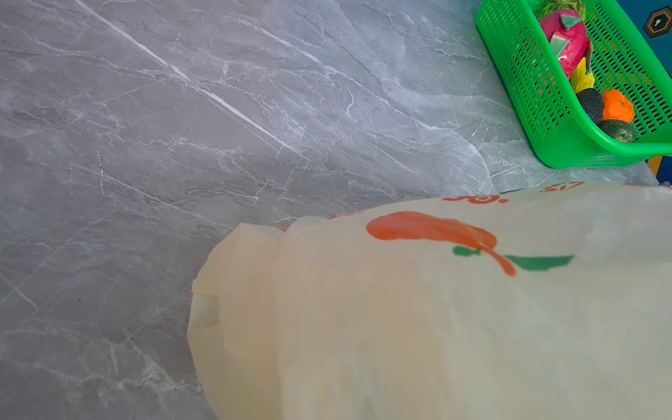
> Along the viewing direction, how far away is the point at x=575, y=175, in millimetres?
458 mm.
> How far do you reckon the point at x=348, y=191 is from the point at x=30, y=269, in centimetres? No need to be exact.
26 cm.
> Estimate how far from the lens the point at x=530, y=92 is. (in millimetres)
440 mm.
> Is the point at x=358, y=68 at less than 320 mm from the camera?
No.
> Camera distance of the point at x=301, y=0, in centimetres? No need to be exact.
45 cm.
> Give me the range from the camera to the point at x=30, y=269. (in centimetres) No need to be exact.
25 cm.
